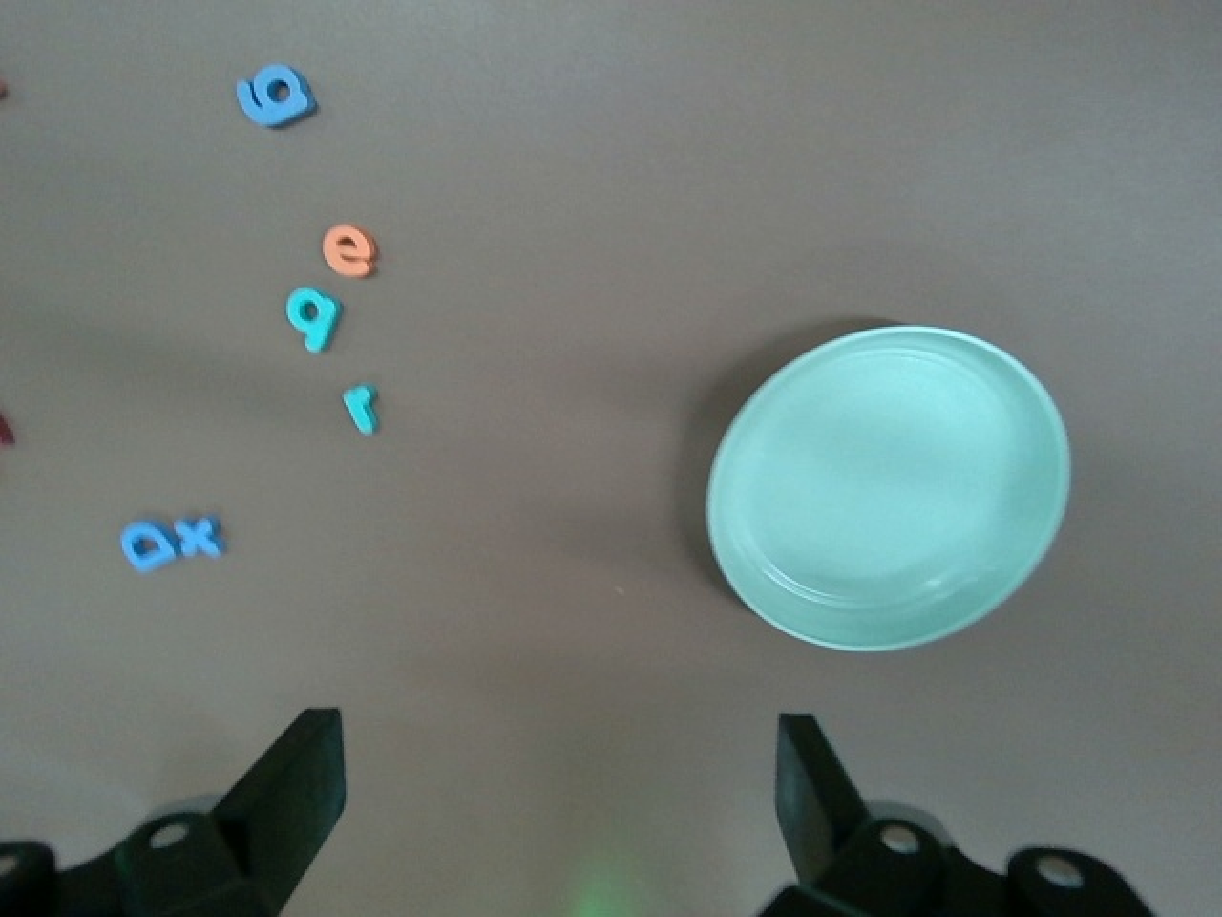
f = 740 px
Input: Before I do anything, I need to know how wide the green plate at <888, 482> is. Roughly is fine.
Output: 0.20 m
